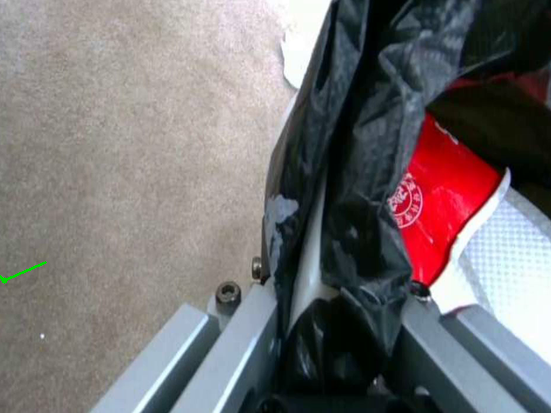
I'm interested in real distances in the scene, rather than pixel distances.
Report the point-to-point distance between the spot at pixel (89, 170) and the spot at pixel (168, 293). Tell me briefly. Somewhere around 15.5 cm.
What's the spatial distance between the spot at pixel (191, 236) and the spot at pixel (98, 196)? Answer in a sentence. They're about 12.4 cm apart.
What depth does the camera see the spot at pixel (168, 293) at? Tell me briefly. Roughly 37.8 cm from the viewpoint.
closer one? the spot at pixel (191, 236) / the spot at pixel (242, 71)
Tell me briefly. The spot at pixel (191, 236), by the look of it.
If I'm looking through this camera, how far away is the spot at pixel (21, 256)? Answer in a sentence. That's 30.4 cm.
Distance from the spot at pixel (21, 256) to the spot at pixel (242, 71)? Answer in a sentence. It's about 41.4 cm.
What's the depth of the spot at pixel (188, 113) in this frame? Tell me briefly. Somewhere near 46.9 cm.
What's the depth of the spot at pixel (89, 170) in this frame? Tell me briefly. Estimated at 36.4 cm.
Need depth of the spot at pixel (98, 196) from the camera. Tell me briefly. Somewhere near 36.2 cm.
